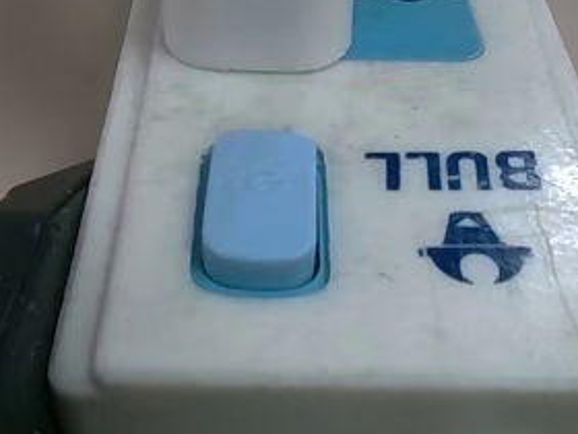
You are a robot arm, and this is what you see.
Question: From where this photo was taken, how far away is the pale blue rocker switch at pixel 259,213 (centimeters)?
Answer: 7.9 centimeters

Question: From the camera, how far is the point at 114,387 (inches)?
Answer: 2.8 inches

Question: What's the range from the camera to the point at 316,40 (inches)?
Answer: 3.8 inches

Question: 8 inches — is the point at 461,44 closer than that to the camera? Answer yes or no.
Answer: Yes

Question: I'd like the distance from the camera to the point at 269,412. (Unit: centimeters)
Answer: 7.4 centimeters

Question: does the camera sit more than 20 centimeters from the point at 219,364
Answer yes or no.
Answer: No

